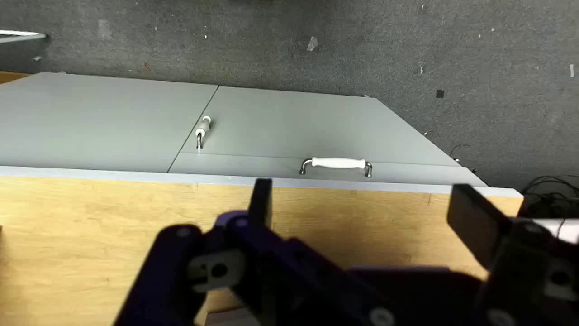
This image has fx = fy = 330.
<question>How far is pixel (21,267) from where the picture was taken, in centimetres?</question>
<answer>48.7 centimetres</answer>
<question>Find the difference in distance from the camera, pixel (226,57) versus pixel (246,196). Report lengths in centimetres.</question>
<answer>76.0 centimetres</answer>
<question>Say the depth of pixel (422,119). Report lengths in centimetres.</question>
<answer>141.2 centimetres</answer>
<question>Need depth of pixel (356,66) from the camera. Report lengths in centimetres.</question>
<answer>129.6 centimetres</answer>
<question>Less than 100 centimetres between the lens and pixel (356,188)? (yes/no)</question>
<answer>yes</answer>
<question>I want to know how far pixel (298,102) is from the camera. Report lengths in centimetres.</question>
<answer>100.4 centimetres</answer>
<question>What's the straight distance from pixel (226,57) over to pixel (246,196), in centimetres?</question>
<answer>90.1 centimetres</answer>
